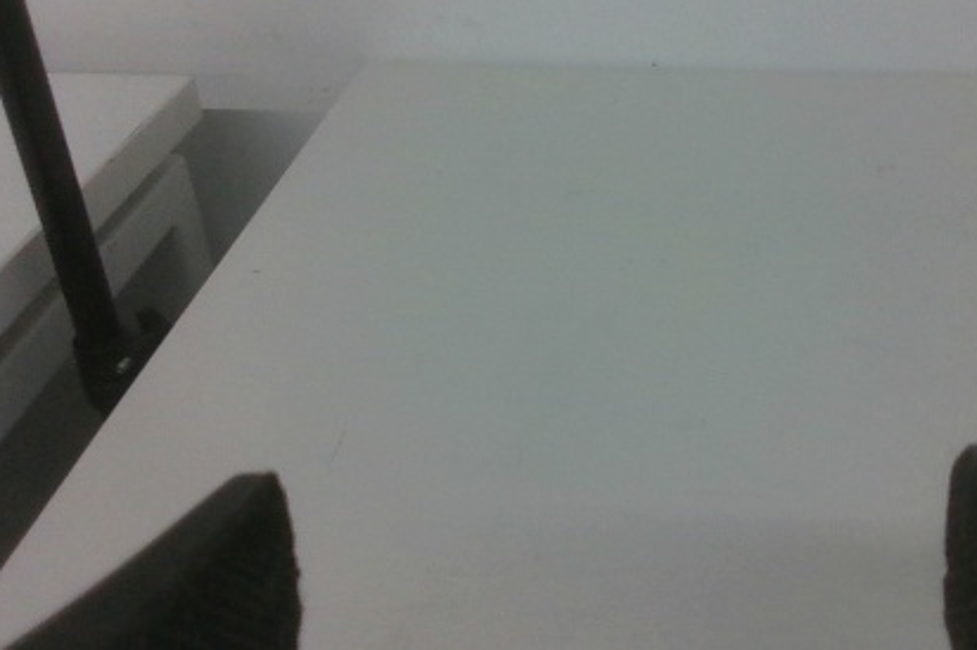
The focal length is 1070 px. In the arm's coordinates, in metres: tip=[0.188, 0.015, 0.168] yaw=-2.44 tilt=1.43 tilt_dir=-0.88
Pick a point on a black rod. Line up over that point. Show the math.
Black rod: pixel (29, 117)
Going straight down, the gripper lands: below the image
Error right in the image ≈ -0.227 m
Error up in the image ≈ 0.320 m
Image right, in the arm's axes = (cos(yaw), sin(yaw)) = (cos(-2.44), sin(-2.44)) = (-0.764, -0.645)
Image up, in the arm's axes = (-sin(yaw), cos(yaw)) = (0.645, -0.764)
Move = error right · image right + error up · image up = -0.227 · (-0.764, -0.645) + 0.320 · (0.645, -0.764) = (0.380, -0.098) m
Target = tip + move = (0.188, 0.015) + (0.380, -0.098) = (0.568, -0.083) m
Length of the move = √(0.380² + (-0.098)²) = 0.392 m
Lined up already (within 0.02 m)? 0.392 ≥ 0.02, so no
